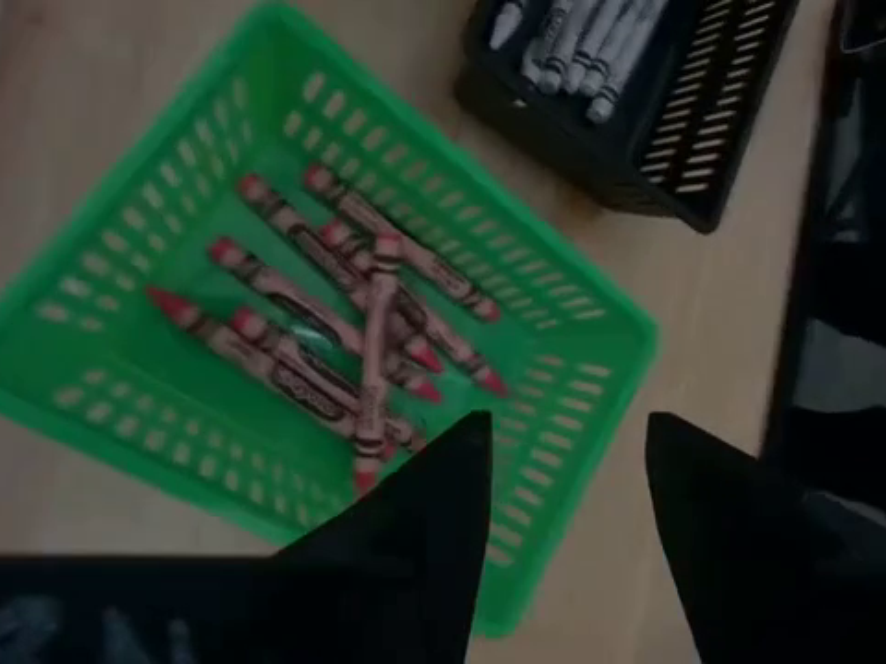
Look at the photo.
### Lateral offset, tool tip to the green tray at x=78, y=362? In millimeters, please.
left by 126mm

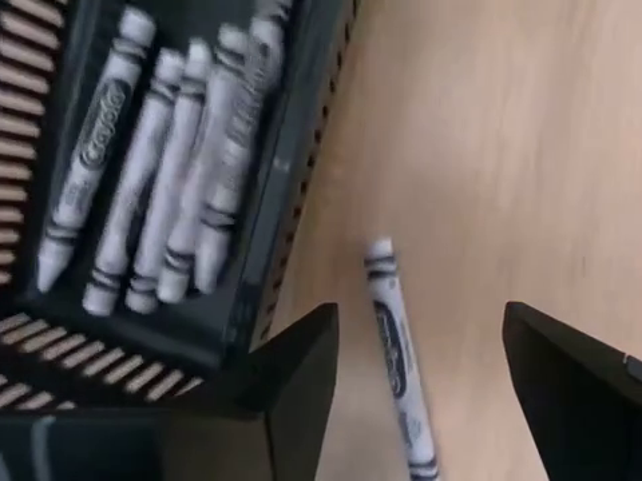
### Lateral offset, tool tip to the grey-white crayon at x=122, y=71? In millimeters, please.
left by 88mm

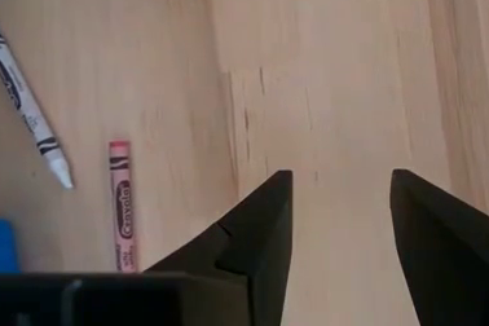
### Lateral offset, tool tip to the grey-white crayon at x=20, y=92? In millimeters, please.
left by 156mm

